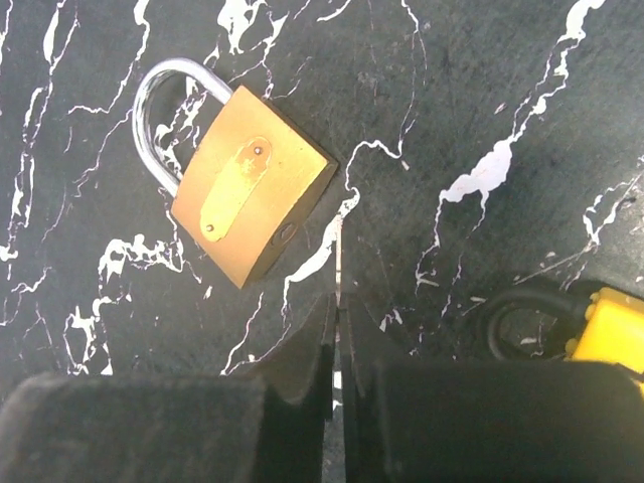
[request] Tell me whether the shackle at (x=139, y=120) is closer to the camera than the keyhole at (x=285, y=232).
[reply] No.
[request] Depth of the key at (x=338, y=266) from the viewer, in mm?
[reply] 175
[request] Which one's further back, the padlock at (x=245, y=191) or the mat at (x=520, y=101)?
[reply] padlock
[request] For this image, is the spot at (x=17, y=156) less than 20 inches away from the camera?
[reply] Yes.
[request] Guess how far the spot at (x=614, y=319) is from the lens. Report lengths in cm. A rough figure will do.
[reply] 11
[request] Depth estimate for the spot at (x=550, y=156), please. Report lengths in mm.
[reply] 134
